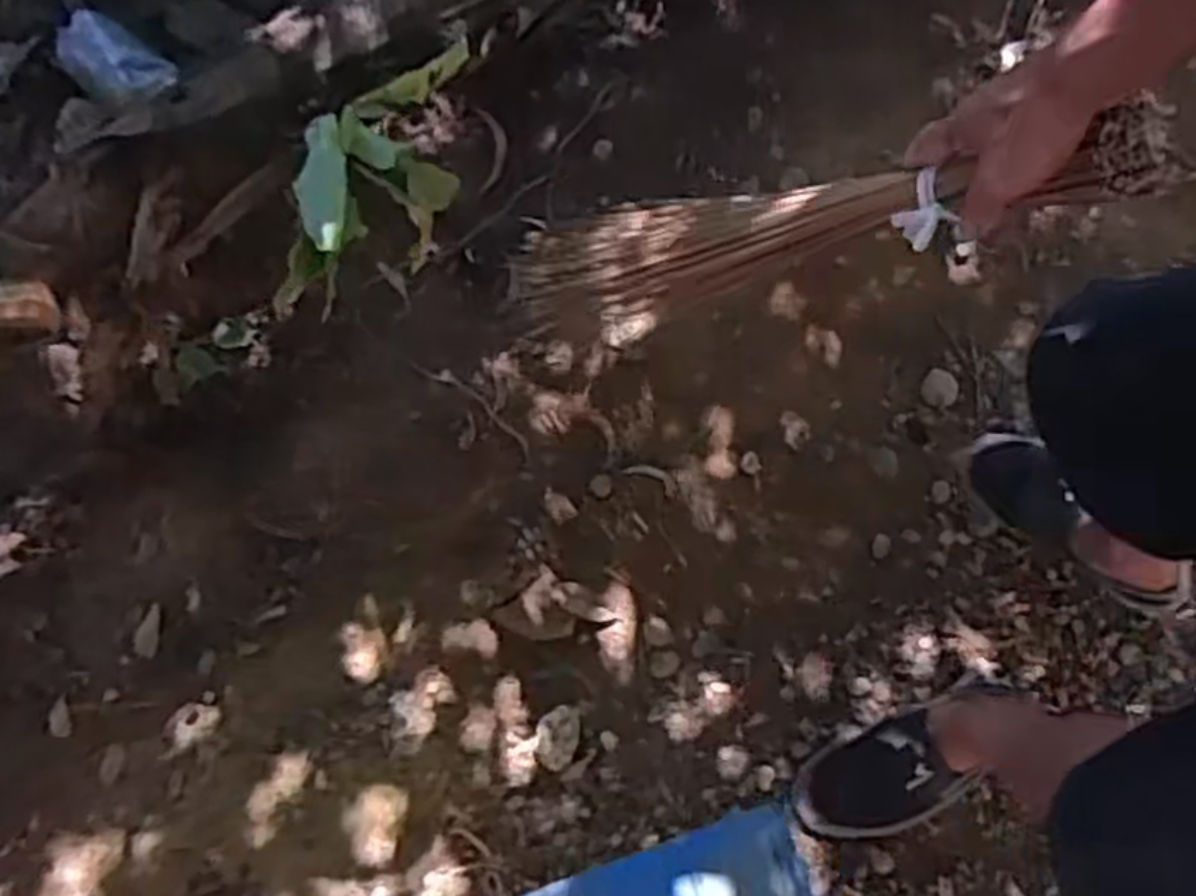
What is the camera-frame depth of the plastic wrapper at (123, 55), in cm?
130.6
